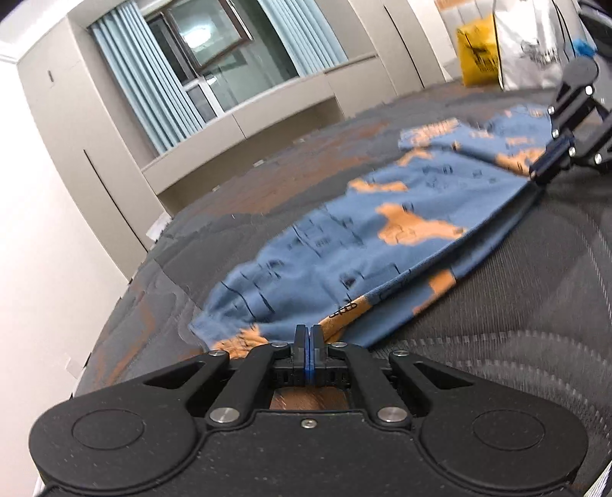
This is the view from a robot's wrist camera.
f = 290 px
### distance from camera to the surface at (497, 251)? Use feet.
0.6

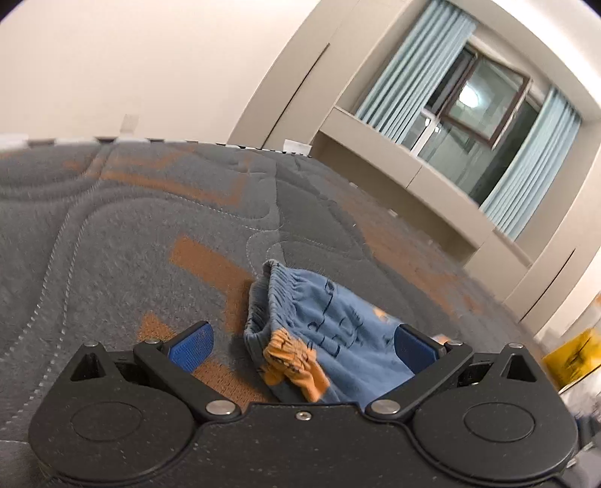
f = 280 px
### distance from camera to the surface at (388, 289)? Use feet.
1.3

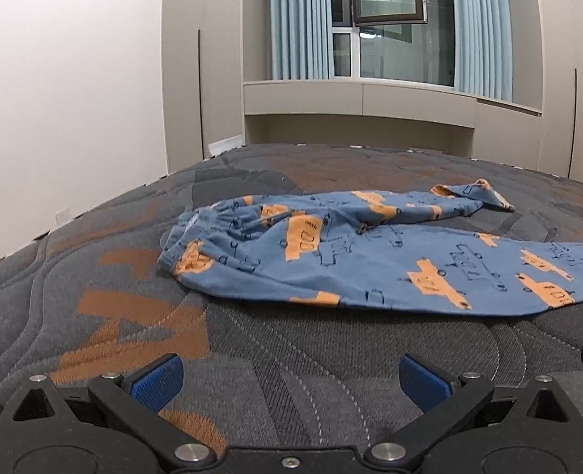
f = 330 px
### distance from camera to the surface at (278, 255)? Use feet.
1.1

